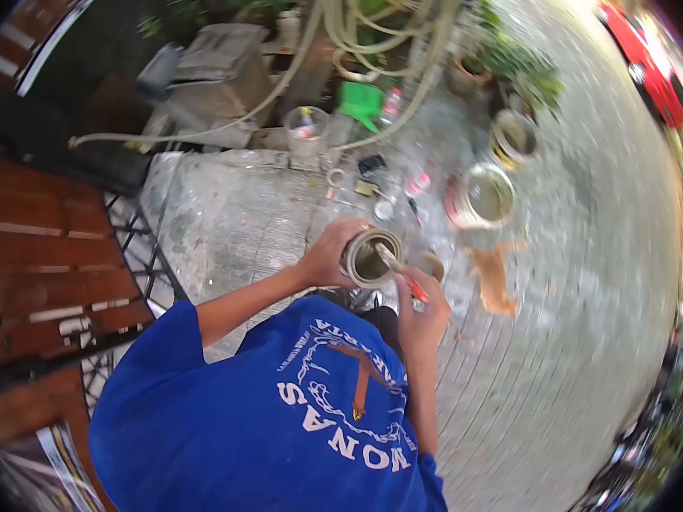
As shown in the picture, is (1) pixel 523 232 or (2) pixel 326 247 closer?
(2) pixel 326 247

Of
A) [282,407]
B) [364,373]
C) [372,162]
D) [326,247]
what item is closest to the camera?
[282,407]

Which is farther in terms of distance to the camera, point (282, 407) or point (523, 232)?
point (523, 232)

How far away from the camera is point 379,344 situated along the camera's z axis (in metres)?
0.539

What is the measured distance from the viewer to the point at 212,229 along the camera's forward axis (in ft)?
4.781

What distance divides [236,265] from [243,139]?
32.92 inches

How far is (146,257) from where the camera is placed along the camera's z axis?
123.8 centimetres

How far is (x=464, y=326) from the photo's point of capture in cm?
153.4

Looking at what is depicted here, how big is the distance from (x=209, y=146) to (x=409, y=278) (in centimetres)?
172.5

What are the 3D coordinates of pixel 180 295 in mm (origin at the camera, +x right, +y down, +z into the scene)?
(-866, 216, 1210)

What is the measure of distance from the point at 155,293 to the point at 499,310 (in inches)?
72.23

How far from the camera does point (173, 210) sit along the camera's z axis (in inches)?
54.09

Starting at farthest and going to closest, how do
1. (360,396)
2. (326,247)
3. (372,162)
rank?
(372,162), (326,247), (360,396)

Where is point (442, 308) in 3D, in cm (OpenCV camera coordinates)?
(12.8, 6.6, 31.2)

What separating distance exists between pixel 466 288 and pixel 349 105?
53.12 inches

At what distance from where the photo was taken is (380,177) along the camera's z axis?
1542 mm

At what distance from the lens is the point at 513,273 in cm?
155.7

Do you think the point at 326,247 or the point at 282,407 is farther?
the point at 326,247

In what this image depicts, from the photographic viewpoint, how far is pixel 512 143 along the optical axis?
121.1 cm

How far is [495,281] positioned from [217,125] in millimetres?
1994

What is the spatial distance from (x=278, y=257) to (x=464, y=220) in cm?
106.9

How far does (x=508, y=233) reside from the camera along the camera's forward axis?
1.552 meters

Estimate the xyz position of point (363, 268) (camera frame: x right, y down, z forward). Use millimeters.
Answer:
(43, 24, 509)
